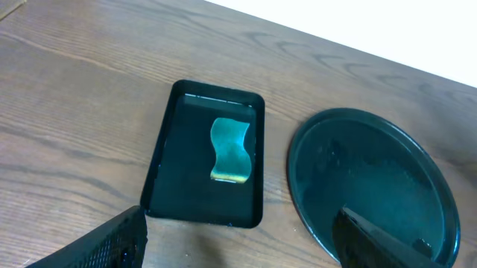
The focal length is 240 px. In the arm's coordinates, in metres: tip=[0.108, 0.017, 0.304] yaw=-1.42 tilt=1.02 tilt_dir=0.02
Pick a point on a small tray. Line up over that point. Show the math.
Small tray: pixel (184, 196)
Spot straight below the gripper: (193, 265)
Offset right in the picture ≈ -0.026 m
Offset up in the picture ≈ 0.102 m
Picture right, in the arm's axes = (cos(yaw), sin(yaw)) = (cos(-1.42), sin(-1.42)) = (0.150, -0.989)
Picture up, in the arm's axes = (-sin(yaw), cos(yaw)) = (0.989, 0.150)
Move = offset right × picture right + offset up × picture up = -0.026 × (0.150, -0.989) + 0.102 × (0.989, 0.150) = (0.097, 0.041) m
New position = tip + move = (0.108, 0.017) + (0.097, 0.041) = (0.205, 0.058) m
Distance to move = √(0.097² + 0.041²) = 0.105 m
Already lined up (within 0.02 m)? 0.105 ≥ 0.02, so no
